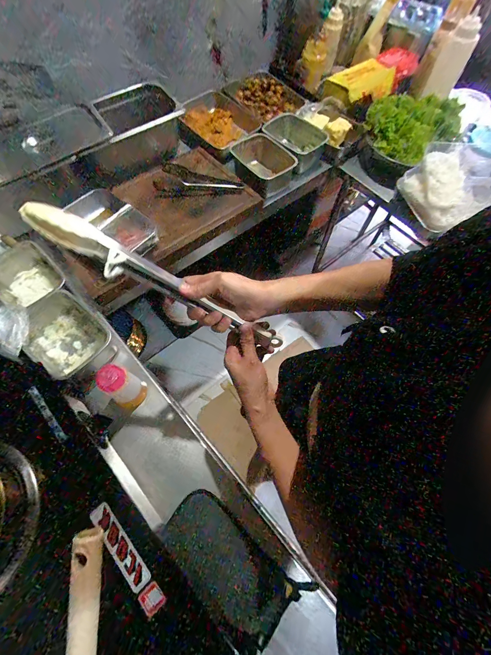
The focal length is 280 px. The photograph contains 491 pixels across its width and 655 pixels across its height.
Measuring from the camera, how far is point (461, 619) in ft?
1.22

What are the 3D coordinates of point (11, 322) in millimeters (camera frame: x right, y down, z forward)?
(-455, -9, 550)

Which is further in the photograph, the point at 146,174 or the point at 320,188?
the point at 320,188

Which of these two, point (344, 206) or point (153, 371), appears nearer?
point (153, 371)

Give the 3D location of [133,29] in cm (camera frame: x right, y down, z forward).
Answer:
(-34.3, -90.9, 86.4)

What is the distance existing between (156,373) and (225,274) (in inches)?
14.78

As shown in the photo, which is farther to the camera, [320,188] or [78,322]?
[320,188]

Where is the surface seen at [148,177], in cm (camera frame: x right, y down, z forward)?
(-26.9, -41.7, 78.5)

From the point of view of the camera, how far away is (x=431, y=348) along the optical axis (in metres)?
0.37

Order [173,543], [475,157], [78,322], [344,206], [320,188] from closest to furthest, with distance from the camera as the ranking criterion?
[173,543] → [78,322] → [475,157] → [320,188] → [344,206]

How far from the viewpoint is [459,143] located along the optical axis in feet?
2.50

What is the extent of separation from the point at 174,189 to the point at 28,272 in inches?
17.32

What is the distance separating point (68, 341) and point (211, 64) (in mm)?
1012

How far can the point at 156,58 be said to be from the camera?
994 millimetres

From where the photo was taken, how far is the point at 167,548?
1.529ft

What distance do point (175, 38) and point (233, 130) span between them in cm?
30.0

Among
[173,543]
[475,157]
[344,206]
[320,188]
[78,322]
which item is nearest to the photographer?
[173,543]

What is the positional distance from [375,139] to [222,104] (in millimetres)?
605

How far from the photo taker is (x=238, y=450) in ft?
1.84

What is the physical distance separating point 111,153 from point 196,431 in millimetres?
758

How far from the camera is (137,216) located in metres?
0.72

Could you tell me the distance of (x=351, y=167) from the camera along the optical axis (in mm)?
866

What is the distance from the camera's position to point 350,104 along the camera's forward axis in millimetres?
908
